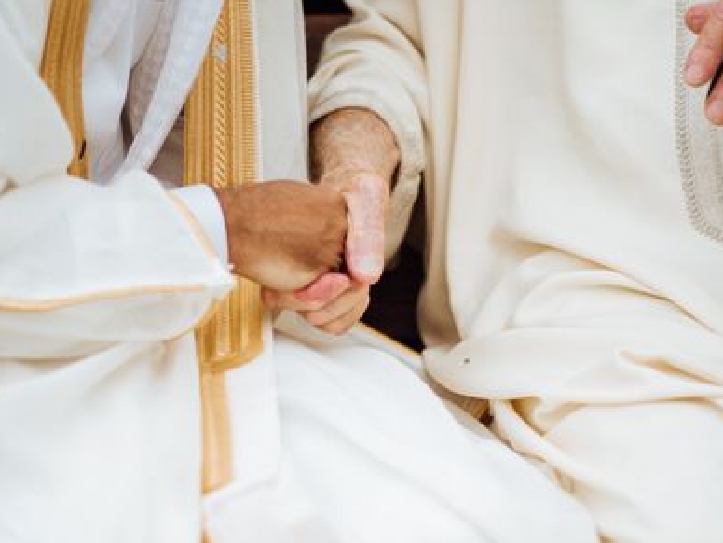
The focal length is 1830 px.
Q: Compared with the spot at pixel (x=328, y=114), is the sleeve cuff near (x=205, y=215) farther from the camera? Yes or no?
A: No
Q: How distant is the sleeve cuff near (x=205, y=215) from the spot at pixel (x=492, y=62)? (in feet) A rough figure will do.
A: ~1 foot
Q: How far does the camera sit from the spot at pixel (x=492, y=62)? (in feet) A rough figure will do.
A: ~5 feet
